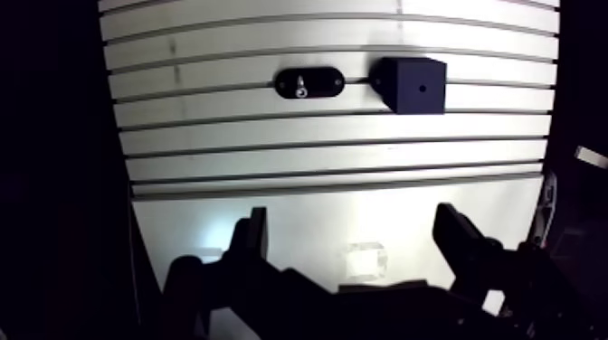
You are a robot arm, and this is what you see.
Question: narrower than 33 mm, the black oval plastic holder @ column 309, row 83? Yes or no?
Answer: no

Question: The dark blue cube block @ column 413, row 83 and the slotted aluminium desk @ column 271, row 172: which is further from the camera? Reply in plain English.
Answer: It would be the slotted aluminium desk.

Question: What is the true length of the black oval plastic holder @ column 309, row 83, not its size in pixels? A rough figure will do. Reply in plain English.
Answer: Roughly 106 mm at its longest.

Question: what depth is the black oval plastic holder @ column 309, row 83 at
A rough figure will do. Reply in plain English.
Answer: 494 mm from the camera.

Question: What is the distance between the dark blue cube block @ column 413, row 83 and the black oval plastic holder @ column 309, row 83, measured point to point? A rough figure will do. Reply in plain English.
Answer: Estimated: 149 mm.

